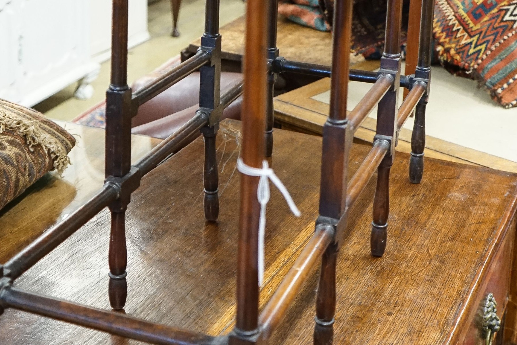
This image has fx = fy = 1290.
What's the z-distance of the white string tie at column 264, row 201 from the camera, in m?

1.031

